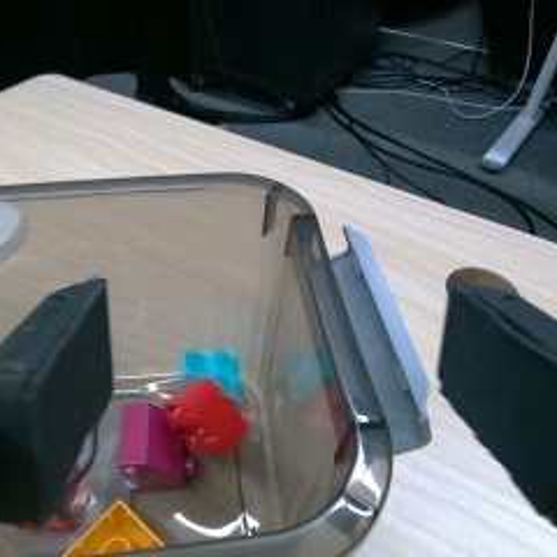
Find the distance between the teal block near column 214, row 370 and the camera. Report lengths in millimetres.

The depth is 280 millimetres.

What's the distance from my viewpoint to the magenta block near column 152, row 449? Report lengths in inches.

Around 9.3 inches.

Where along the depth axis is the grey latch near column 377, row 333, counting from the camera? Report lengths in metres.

Close to 0.176 metres.

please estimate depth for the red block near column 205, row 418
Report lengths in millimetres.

About 246 millimetres from the camera.

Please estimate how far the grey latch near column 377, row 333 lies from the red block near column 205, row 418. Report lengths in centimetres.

~10.6 centimetres

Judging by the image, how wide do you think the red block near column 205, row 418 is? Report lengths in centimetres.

3.0 centimetres

